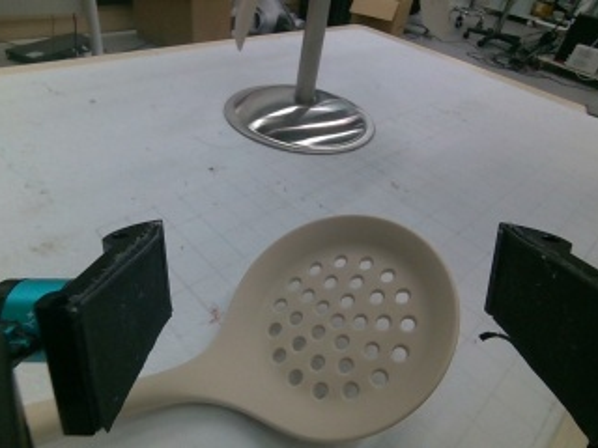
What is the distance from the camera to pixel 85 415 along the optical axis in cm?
6.4

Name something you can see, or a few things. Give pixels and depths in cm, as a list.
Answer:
- slotted spoon [344,323]: 18.3 cm

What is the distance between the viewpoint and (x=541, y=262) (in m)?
0.081

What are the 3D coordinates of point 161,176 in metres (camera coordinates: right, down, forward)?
(-0.101, -0.035, 0.296)

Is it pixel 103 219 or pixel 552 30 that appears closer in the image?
pixel 103 219

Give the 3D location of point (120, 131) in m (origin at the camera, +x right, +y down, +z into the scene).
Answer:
(-0.151, -0.078, 0.337)

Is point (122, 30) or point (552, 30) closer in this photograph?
point (122, 30)

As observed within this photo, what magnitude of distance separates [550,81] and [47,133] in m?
3.342

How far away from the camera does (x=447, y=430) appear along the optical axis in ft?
0.594

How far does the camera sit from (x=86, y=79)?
40.5 centimetres

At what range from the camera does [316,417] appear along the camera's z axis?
0.161 meters

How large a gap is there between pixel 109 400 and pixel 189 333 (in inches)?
5.31

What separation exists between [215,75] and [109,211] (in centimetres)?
25.9

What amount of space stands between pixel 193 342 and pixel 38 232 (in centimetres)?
12.2

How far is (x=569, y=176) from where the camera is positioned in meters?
0.390

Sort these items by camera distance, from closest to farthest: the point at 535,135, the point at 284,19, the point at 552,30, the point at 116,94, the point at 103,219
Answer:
the point at 103,219 → the point at 116,94 → the point at 535,135 → the point at 284,19 → the point at 552,30

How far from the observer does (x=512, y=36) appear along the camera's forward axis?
134.40 inches

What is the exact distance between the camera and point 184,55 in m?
0.496
